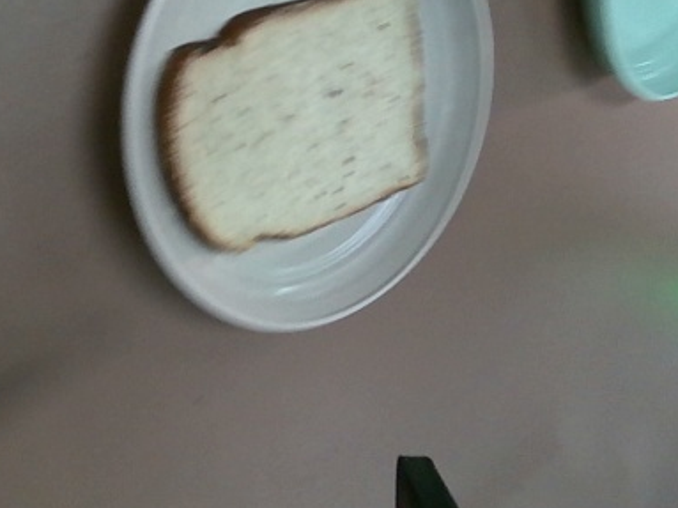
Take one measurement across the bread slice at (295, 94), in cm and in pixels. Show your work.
Physical span ≈ 10.4 cm
Edges: (266, 7), (338, 219)
Span in the image = √((338 - 266)² + (219 - 7)²) = 224 px
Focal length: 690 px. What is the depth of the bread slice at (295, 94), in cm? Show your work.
Distance from the camera = focal length × physical span / span in the image = 690 × 10.4 / 224 = 32.0 cm
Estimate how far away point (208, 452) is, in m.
0.342
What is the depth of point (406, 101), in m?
0.337
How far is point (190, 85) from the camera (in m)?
0.269
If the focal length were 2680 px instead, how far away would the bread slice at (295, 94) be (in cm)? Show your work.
Distance from the camera = focal length × physical span / span in the image = 2680 × 10.4 / 224 = 124.4 cm
